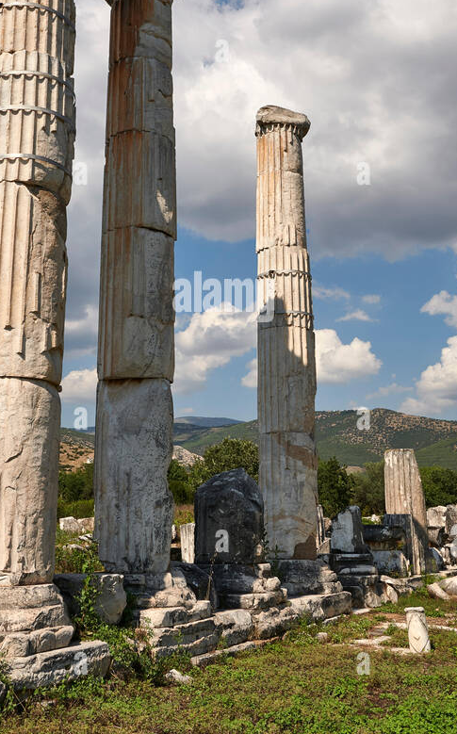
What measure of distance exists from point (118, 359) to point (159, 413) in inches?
31.6

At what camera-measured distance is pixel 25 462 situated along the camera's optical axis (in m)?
6.83

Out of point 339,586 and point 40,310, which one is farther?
point 339,586

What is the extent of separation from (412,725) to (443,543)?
66.4 ft

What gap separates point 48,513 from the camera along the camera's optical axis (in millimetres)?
6965

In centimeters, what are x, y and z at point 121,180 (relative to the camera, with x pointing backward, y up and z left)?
(-950, 238, 137)

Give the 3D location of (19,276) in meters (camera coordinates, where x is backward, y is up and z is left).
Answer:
(-7.06, 0.85, 1.97)

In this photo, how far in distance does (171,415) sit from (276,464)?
4382 millimetres

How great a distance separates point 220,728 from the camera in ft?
18.4

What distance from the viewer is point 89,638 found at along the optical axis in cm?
703

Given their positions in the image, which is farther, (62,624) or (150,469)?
(150,469)

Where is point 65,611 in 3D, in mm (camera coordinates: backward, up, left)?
(-6780, -2169, 1454)

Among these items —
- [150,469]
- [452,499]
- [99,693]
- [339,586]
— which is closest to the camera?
[99,693]

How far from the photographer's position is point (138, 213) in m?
9.22

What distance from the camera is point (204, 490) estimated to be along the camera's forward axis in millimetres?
10926

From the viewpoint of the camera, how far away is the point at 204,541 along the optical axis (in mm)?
10699

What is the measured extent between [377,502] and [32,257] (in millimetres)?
52624

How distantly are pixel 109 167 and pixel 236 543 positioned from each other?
5.34 meters

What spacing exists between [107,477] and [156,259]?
8.81 feet

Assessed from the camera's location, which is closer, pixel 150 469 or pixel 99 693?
pixel 99 693

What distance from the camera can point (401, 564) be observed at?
17.4 meters

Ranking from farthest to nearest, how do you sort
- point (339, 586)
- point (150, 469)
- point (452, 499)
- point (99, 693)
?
point (452, 499), point (339, 586), point (150, 469), point (99, 693)

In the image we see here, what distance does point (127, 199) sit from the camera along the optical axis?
935 centimetres
